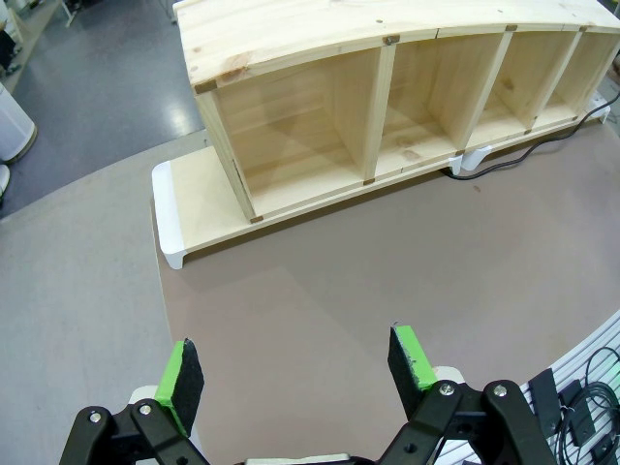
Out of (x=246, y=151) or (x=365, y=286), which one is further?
(x=246, y=151)

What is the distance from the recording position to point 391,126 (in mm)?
598

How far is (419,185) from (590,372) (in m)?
0.481

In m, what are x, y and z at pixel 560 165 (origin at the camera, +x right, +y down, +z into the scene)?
(0.563, -0.163, 0.636)

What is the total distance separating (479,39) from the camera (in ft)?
1.317

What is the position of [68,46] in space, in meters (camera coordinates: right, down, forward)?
(-2.422, -1.923, 2.540)

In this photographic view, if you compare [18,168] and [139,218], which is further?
[18,168]

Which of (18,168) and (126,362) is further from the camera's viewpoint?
(18,168)

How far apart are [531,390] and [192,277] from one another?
0.594 metres

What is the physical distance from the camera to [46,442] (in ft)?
3.562

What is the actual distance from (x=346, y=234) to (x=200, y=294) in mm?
265

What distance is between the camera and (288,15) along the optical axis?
33.4 cm

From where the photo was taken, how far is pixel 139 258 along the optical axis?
4.812ft

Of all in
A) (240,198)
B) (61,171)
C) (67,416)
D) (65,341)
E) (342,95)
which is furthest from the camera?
(61,171)

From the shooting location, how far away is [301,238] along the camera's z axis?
1.940 feet

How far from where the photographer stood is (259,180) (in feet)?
1.849

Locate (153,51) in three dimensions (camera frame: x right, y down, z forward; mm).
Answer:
(-1191, -1418, 2236)

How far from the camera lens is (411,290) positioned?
0.544m

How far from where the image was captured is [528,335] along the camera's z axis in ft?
1.622

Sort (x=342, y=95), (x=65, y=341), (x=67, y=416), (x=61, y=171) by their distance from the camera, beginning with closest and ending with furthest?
(x=342, y=95) < (x=67, y=416) < (x=65, y=341) < (x=61, y=171)

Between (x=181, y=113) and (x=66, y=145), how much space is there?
869 mm

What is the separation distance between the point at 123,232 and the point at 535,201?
1637mm

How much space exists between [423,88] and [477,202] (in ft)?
0.790
